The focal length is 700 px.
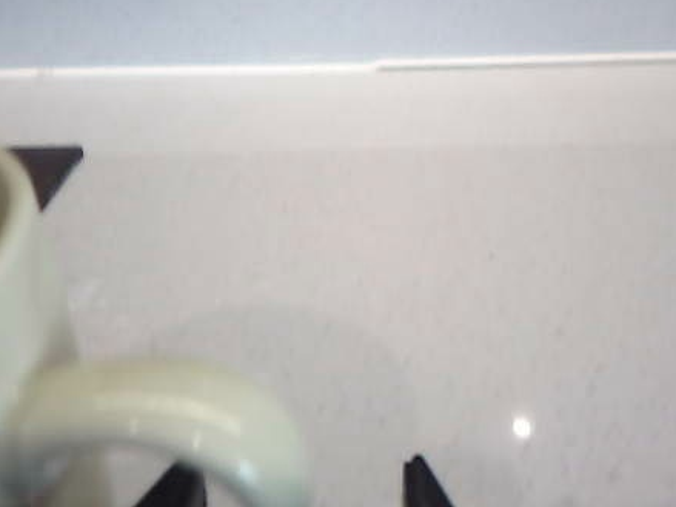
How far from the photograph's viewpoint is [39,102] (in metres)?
0.390

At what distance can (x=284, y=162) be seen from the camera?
32.1 cm

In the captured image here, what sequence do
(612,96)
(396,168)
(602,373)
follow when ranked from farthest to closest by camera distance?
(612,96)
(396,168)
(602,373)

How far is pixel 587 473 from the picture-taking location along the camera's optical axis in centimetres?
17.6

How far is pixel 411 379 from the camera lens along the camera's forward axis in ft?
0.674

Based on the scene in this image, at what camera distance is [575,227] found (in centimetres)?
26.7

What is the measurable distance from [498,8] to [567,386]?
0.836 feet

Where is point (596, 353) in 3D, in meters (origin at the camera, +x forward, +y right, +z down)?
(0.210, 0.078, 0.030)

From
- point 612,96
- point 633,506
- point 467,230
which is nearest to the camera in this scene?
point 633,506

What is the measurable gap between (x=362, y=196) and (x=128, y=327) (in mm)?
110

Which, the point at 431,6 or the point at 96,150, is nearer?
the point at 96,150

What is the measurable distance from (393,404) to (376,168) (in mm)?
140

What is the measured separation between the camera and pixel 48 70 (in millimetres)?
410

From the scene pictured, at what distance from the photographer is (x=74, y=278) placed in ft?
0.832

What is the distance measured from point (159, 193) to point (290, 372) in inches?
4.97

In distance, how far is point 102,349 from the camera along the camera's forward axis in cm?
22.2

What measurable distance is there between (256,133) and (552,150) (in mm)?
144

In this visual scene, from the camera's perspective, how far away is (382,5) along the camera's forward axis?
1.260 feet

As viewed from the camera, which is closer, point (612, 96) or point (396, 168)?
point (396, 168)

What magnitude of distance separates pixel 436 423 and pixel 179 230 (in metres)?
0.134

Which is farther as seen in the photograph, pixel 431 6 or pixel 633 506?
pixel 431 6

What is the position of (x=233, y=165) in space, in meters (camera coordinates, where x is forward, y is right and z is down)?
(0.321, -0.048, -0.040)

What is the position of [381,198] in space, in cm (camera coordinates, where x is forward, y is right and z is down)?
(29.2, 1.8, -2.3)
